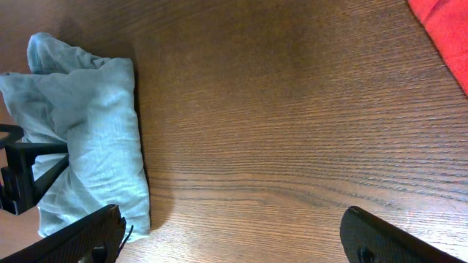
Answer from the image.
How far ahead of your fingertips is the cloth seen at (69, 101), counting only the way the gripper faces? Around 6.3 inches to go.
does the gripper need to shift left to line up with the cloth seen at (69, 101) Yep.
